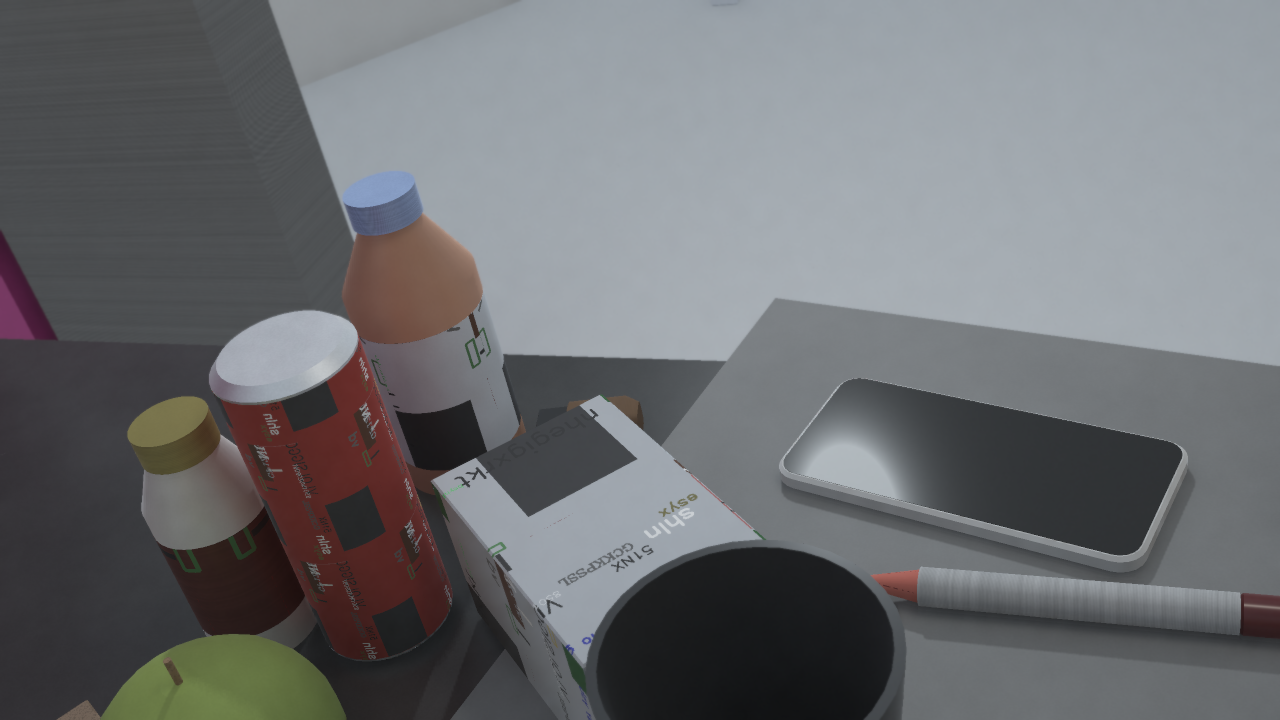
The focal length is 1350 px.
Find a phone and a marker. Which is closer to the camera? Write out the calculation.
Phone: pixel (990, 472), depth ≈ 53.2 cm
Marker: pixel (1089, 600), depth ≈ 46.4 cm
Depths: 46.4 < 53.2
Closer to the camera: marker
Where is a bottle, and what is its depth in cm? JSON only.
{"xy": [215, 526], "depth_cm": 49.8}
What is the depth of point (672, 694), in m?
0.396
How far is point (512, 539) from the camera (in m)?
0.458
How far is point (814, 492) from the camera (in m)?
0.551
